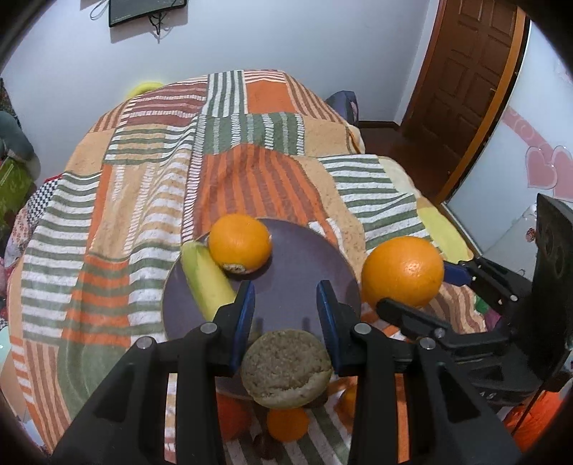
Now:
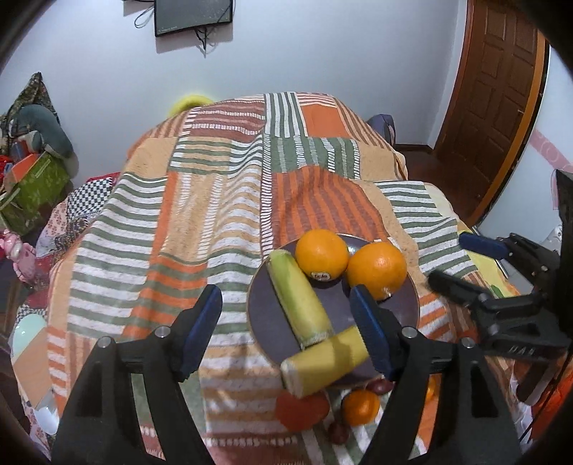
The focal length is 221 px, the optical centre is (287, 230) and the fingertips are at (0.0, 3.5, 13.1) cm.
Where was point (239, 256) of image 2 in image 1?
[156, 250]
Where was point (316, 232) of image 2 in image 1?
[231, 218]
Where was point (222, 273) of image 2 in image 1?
[140, 270]
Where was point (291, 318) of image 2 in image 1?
[205, 315]
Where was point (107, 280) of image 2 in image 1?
[49, 285]
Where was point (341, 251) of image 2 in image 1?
[257, 238]
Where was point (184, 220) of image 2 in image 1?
[113, 215]
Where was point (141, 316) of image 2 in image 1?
[74, 319]
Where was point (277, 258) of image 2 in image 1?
[188, 251]
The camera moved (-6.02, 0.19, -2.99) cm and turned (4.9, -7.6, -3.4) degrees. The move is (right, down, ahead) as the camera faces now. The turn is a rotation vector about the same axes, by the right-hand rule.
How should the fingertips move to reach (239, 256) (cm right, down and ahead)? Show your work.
Same point in image 1: (156, 250)
Lens distortion: too large to triangulate
Estimated depth ~ 26.0 cm
Right of the camera ~ -5.8 cm
Down from the camera ~ 3.1 cm
Offset = (right, down, depth) - fingertips = (-5.8, 3.1, 26.0) - (0.0, 3.5, 13.1) = (-5.8, -0.4, 12.9) cm
Would closing now pinch that exact spot? no
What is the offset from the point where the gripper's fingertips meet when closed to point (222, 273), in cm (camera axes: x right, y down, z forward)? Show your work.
Same point in image 1: (140, 270)
Lens distortion: too large to triangulate
Estimated depth ~ 24.2 cm
Right of the camera ~ -7.5 cm
Down from the camera ~ 5.0 cm
Offset = (right, down, depth) - fingertips = (-7.5, 5.0, 24.2) - (0.0, 3.5, 13.1) = (-7.5, 1.5, 11.1) cm
Would closing now pinch that exact spot? no
